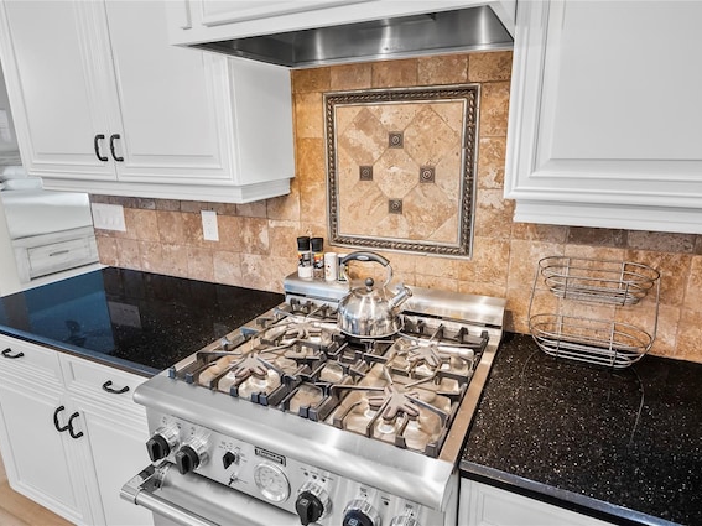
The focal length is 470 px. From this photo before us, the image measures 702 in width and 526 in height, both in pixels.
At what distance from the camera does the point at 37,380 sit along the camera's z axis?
63.5 inches

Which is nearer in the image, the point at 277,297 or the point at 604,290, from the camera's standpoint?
the point at 604,290

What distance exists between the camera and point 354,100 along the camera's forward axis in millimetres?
1478

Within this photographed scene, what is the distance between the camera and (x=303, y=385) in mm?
1123

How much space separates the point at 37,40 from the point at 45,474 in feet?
5.17

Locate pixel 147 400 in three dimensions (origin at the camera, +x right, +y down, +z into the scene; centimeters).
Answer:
(-50, 34, 114)

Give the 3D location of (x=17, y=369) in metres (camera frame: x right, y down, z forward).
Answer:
(-1.18, 0.38, 1.65)

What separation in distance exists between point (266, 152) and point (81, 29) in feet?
2.36

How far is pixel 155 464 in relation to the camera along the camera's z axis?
1.19m

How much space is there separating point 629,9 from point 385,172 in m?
0.77

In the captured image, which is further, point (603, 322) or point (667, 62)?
point (603, 322)

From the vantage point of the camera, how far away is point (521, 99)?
974mm

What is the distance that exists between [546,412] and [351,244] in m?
0.83

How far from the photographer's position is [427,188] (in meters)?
1.44

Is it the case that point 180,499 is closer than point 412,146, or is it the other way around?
point 180,499

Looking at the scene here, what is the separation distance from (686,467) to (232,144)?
1322 millimetres

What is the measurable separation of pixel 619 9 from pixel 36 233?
444 cm

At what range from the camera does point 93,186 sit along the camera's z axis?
172cm

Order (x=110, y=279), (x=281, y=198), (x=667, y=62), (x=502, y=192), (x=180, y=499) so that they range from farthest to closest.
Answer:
(x=110, y=279)
(x=281, y=198)
(x=502, y=192)
(x=180, y=499)
(x=667, y=62)

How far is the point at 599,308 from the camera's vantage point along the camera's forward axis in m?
1.30

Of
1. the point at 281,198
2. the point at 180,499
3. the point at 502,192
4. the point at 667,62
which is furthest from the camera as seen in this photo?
the point at 281,198

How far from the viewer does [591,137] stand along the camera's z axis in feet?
3.05

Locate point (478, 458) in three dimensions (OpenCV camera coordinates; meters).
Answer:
(0.25, 0.38, 0.90)
